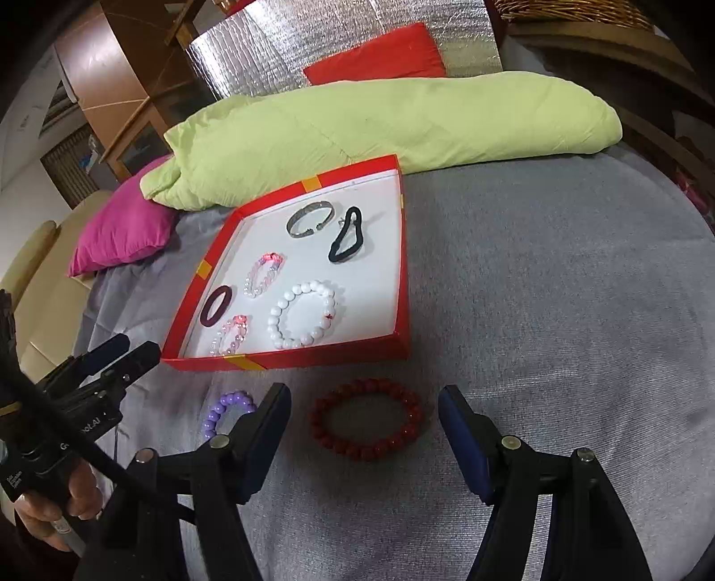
Point to the red tray, then give the depth in cm. It may not be in the frame, in which case answer 'null'.

column 401, row 268, 19 centimetres

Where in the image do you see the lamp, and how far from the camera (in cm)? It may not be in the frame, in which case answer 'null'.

null

